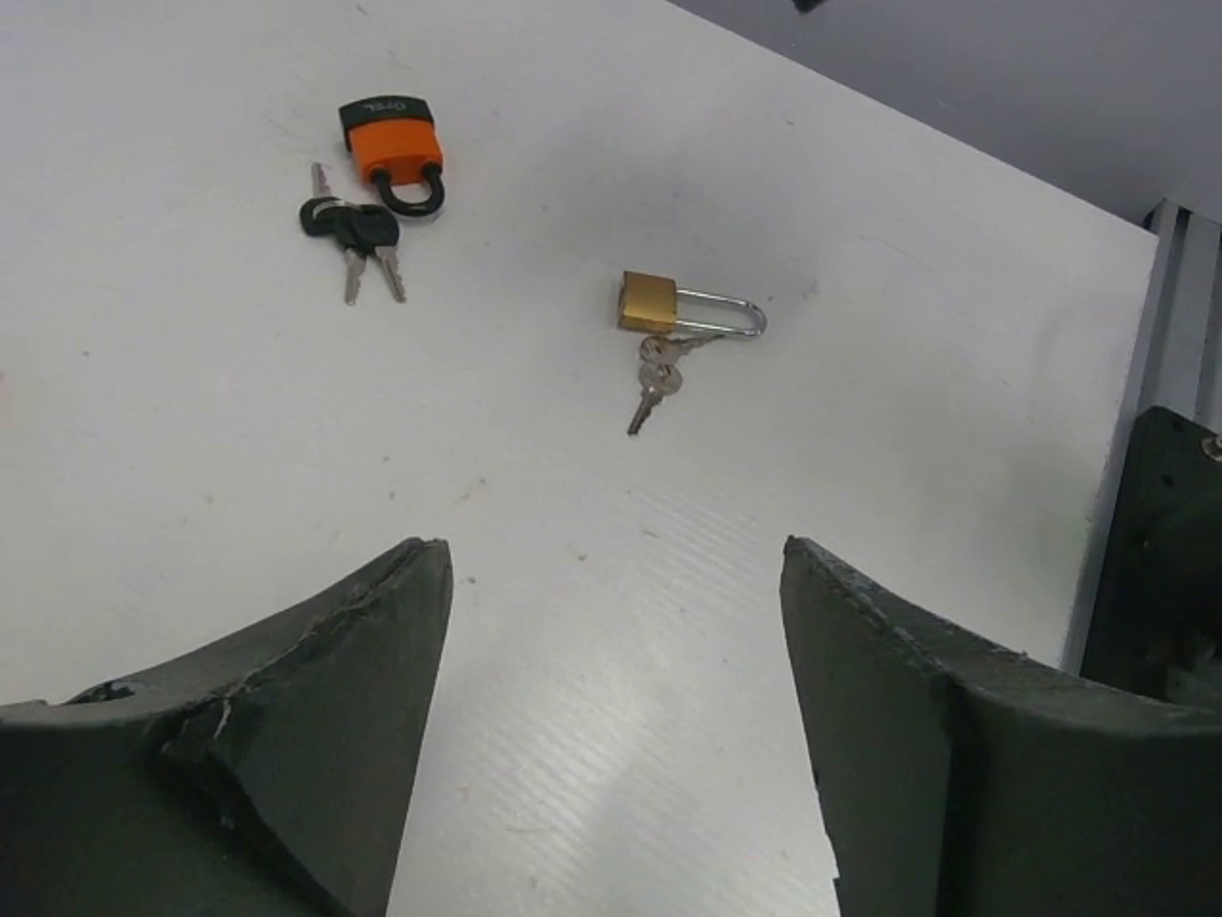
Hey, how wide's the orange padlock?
1.7 inches.

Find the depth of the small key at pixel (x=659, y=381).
13.5 inches.

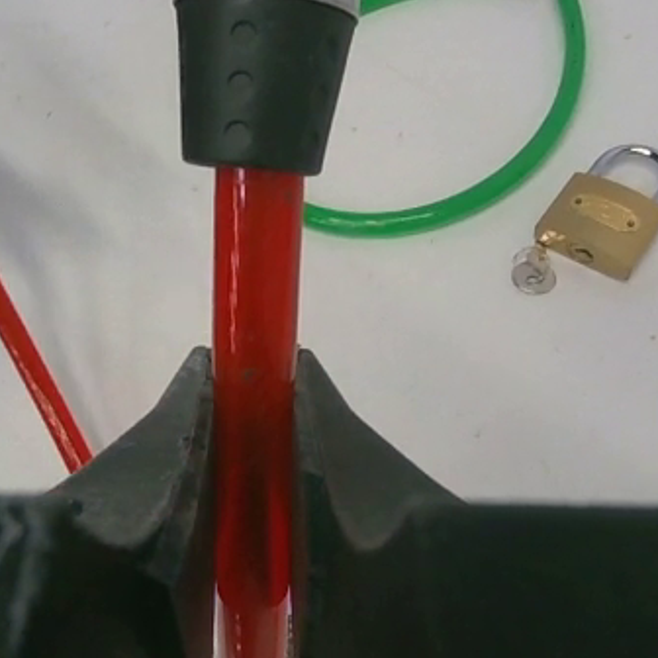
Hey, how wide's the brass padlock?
1.9 inches.

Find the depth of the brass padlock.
14.0 inches.

